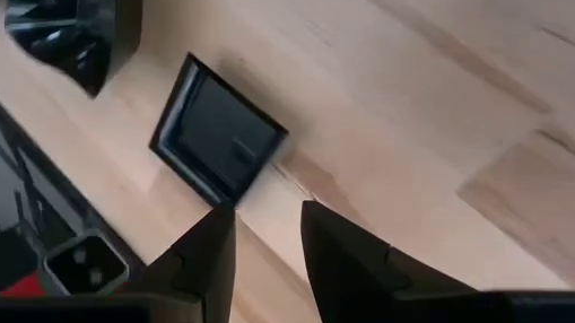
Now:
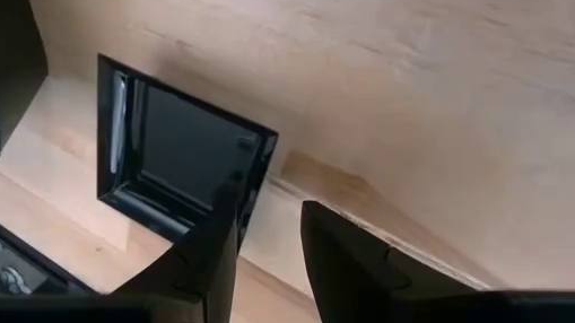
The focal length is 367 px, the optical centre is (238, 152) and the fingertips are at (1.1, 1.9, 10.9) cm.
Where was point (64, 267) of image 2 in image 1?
[88, 198]
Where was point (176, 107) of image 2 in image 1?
[223, 98]
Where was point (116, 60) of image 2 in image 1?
[198, 58]
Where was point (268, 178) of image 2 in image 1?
[271, 161]
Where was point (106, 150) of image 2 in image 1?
[166, 115]
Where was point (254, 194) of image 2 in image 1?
[258, 171]
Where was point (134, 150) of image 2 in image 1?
[182, 120]
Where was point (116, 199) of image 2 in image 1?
[159, 150]
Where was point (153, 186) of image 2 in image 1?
[186, 147]
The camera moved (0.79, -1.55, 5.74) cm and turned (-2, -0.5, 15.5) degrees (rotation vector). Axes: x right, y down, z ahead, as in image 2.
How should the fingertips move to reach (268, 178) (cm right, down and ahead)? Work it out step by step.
Match in image 1: (271, 161)
Lens distortion: small
With the camera's turn undone = (271, 161) rotated by (2, 0.5, -15.5) degrees = (274, 139)
Parallax in y = 139 - 178 = -39 px
Pixels from centre = 139 - 152 = -13 px
Depth = (focal length * move down - pixels from centre * move ahead) / parallax = (367 * (-1.55) - (-13) * 5.74) / (-39) = (-568.85 - (-74.62)) / (-39) = -494.23 / (-39) = 12.7 cm
Right of the camera = (x - centre x) * depth / focal length = (268 - 238) * 12.7 / 367 = 1.0 cm
Down from the camera = (y - centre y) * depth / focal length = (178 - 152) * 12.7 / 367 = 0.9 cm
From the fingertips = (right, down, depth) - fingertips = (1.0, 0.9, 12.7) - (1.1, 1.9, 10.9) = (-0.1, -1.0, 1.8) cm
Would the fingertips close on that exact spot? no
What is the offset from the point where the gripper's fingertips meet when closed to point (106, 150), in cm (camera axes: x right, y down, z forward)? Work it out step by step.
Match in image 1: (166, 115)
Lens distortion: small
With the camera's turn undone = (166, 115) rotated by (2, 0.5, -15.5) degrees = (160, 122)
Parallax in x = 160 - 106 = 54 px
Pixels from centre = 160 - 238 = -78 px
Depth = (focal length * move right - pixels from centre * move ahead) / parallax = (367 * 0.79 - (-78) * 5.74) / 54 = (289.93 - (-447.72)) / 54 = 737.65 / 54 = 13.7 cm
Right of the camera = (x - centre x) * depth / focal length = (106 - 238) * 13.7 / 367 = -4.9 cm
Down from the camera = (y - centre y) * depth / focal length = (150 - 152) * 13.7 / 367 = -0.1 cm
From the fingertips = (right, down, depth) - fingertips = (-4.9, -0.1, 13.7) - (1.1, 1.9, 10.9) = (-6.0, -2.0, 2.8) cm
Would the fingertips close on that exact spot? no
